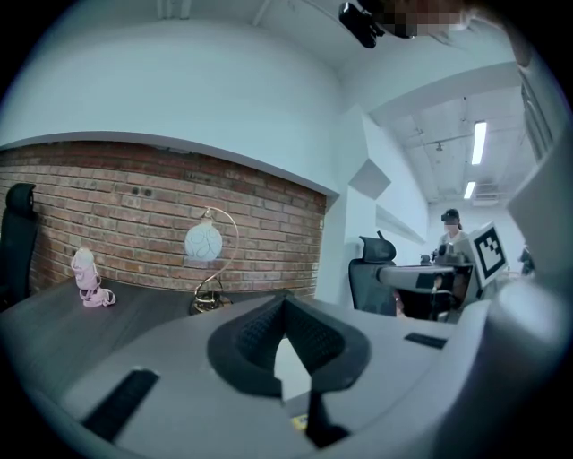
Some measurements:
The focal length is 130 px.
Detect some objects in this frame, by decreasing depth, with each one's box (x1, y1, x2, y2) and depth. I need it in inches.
1. black office chair: [348, 231, 396, 316], 26.1 in
2. white globe table lamp: [184, 207, 239, 312], 15.3 in

